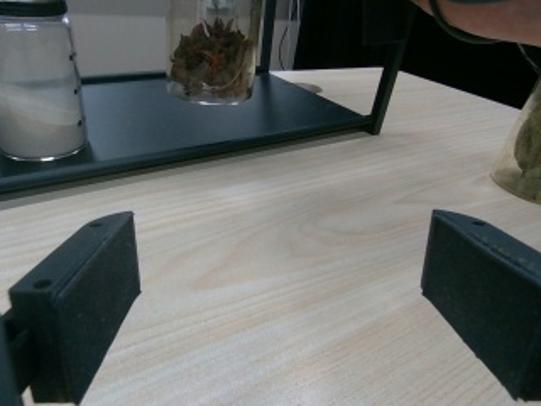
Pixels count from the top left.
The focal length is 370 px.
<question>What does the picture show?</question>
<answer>Two dark gripper fingers over a pale wood-grain table, with a black shelf, a jar of white powder and clear containers of dried brown and greenish material nearby.</answer>
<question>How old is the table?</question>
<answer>I can't tell from the photo.</answer>
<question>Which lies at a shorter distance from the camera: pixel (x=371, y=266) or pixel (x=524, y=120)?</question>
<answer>pixel (x=371, y=266)</answer>
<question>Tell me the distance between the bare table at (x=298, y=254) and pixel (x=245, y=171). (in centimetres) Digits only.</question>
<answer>9.4</answer>
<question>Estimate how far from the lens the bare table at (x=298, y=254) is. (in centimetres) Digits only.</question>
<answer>20.0</answer>
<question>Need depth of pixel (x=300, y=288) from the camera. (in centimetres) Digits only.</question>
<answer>17.9</answer>
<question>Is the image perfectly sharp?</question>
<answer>No, it's a bit soft and grainy.</answer>
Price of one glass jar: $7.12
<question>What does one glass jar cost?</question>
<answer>$7.12</answer>
